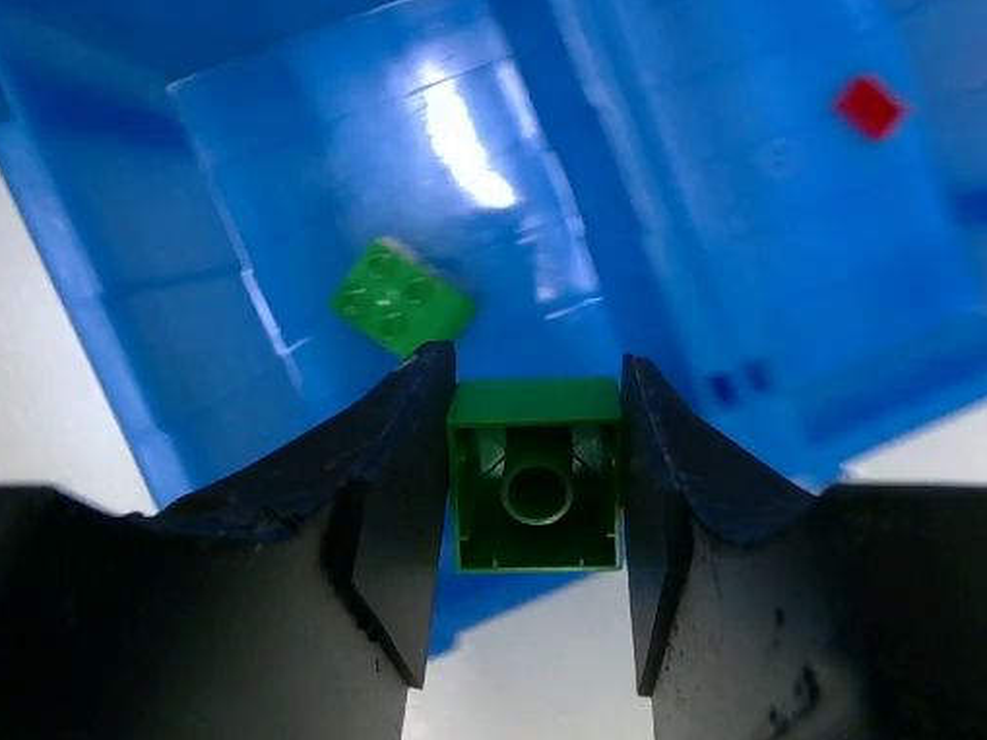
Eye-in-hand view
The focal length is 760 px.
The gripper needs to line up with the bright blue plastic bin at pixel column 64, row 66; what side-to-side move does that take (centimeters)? 13.3 left
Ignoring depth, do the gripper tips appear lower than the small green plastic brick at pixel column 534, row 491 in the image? no
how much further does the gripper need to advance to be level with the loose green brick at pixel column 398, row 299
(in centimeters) 9.1
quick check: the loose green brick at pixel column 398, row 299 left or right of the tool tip left
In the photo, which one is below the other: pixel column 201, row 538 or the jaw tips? pixel column 201, row 538
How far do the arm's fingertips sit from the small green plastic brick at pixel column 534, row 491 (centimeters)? 2.6
